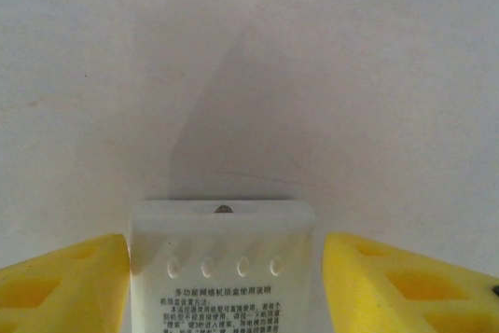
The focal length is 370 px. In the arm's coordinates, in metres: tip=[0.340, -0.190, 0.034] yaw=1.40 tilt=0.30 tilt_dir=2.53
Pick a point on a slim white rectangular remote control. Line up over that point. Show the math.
Slim white rectangular remote control: at (220, 269)
Where the gripper would land: (225, 251)
Gap right in the image ~ -0.001 m
Gap up in the image ~ -0.004 m
Image right, in the arm's axes = (cos(yaw), sin(yaw)) = (cos(1.40), sin(1.40)) = (0.170, 0.985)
Image up, in the arm's axes = (-sin(yaw), cos(yaw)) = (-0.985, 0.170)
Move = gap right * image right + gap up * image up = -0.001 * (0.170, 0.985) + (-0.004) * (-0.985, 0.170) = (0.004, -0.002) m
Target = tip + move = (0.340, -0.190) + (0.004, -0.002) = (0.344, -0.192) m
Length of the move = sqrt(0.004**2 + (-0.002)**2) = 0.004 m
Lined up already (within 0.02 m)? 0.004 < 0.02, so yes
